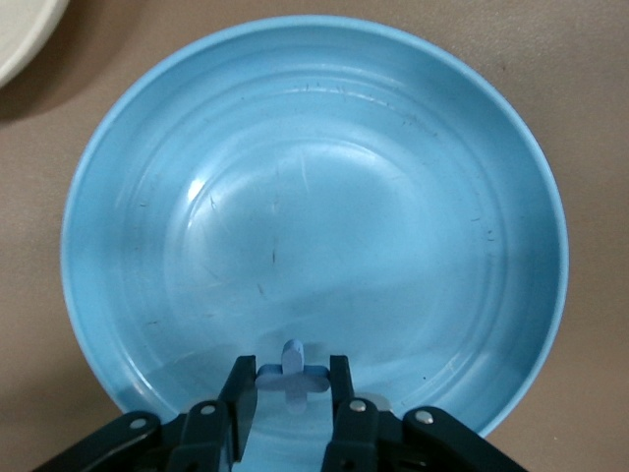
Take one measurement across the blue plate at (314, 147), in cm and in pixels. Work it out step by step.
True span ≈ 19.0 cm
Opposite edges: (64, 210), (566, 234)
Span in pixels = √((566 - 64)² + (234 - 210)²) = 503 px
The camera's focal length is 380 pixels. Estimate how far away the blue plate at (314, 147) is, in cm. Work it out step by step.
Distance from the camera = focal length × true span / span in pixels = 380 × 19.0 / 503 = 14.4 cm
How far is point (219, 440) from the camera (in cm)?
9.8
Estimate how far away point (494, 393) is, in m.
0.16
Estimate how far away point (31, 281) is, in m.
0.18
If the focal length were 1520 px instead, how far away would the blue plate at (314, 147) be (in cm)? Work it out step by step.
Distance from the camera = focal length × true span / span in pixels = 1520 × 19.0 / 503 = 57.4 cm
